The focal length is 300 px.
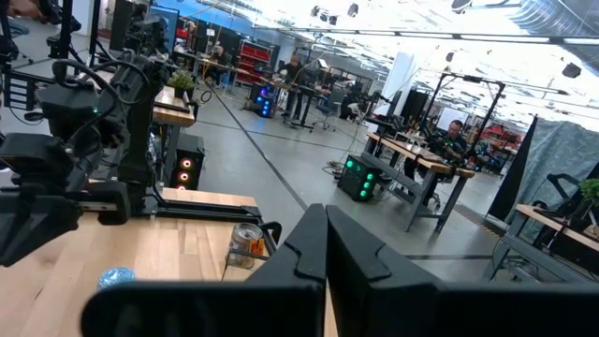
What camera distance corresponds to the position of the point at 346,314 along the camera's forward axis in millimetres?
76

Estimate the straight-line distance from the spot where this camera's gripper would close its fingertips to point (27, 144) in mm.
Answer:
406

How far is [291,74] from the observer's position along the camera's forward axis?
6.026 metres

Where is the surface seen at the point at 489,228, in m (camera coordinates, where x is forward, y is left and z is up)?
(4.627, -2.941, -0.948)

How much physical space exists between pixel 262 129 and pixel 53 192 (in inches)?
219.96

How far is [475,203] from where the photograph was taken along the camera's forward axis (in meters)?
5.242

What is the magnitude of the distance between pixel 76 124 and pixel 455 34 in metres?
5.932

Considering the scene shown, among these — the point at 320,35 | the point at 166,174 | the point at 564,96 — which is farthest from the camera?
the point at 320,35

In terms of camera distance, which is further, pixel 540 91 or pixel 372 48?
pixel 372 48

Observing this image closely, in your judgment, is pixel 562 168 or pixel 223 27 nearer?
pixel 562 168

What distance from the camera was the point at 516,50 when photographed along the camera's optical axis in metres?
4.808

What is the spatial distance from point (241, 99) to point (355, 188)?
3.429 meters

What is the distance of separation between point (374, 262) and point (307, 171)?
14.499 ft

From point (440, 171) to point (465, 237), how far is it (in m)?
1.318

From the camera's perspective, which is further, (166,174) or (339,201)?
(339,201)

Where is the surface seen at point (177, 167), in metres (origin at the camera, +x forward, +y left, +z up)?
(2.421, 0.959, -0.001)

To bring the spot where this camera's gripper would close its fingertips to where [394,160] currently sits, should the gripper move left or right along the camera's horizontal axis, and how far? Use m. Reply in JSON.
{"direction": "right", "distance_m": 1.176}

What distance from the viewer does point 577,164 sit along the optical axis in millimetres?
3394

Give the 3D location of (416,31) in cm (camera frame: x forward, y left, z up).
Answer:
(533.1, -208.1, 238.7)

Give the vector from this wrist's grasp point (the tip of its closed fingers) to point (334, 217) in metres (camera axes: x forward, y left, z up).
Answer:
(-0.016, -0.001, 0.003)

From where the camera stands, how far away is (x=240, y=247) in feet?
2.444

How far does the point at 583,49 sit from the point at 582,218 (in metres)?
3.504

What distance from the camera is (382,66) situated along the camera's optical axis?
5.831 metres

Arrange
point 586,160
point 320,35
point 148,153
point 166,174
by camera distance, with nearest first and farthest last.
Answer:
1. point 148,153
2. point 166,174
3. point 586,160
4. point 320,35

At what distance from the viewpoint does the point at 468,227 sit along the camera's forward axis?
4400 millimetres

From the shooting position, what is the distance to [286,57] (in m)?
6.093

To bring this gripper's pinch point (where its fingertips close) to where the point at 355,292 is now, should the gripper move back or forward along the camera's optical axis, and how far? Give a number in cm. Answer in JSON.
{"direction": "back", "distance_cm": 4.1}
